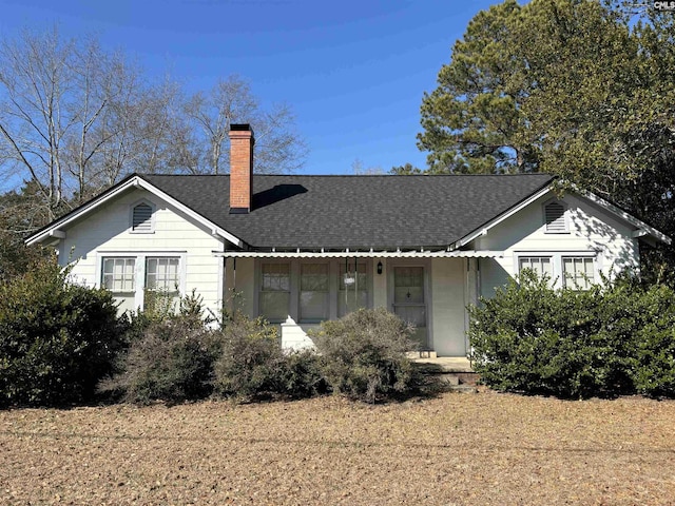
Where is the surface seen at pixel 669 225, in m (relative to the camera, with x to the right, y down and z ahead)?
(10.33, -0.87, 15.12)

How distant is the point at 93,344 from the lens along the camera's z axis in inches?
380

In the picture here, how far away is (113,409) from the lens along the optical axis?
352 inches

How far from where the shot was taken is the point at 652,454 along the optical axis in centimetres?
638

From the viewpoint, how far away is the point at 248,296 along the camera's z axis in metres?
12.9

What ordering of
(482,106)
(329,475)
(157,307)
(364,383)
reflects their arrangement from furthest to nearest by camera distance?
(482,106) → (157,307) → (364,383) → (329,475)

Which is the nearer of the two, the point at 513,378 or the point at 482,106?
the point at 513,378

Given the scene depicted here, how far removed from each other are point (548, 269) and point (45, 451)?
11159 millimetres

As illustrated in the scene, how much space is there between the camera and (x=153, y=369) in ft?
30.2

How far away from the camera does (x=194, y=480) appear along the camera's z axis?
216 inches

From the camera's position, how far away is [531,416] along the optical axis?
330 inches

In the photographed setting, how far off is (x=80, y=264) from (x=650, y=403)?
521 inches

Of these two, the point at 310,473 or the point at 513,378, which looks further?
the point at 513,378

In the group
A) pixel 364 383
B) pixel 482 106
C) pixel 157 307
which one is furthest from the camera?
pixel 482 106

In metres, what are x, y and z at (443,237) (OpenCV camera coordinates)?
(2.84, -0.41, 13.02)

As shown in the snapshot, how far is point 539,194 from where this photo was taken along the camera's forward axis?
1190 centimetres

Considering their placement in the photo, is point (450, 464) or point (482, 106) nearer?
point (450, 464)

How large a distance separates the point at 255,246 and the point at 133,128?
791 inches

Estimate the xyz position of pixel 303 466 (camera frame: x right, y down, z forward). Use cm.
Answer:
(-42, 261, 592)

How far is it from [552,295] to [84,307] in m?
9.32

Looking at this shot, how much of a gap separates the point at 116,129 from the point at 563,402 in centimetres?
2697

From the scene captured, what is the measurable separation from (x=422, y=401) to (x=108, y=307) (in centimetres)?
670

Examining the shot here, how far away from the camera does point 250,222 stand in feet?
45.3
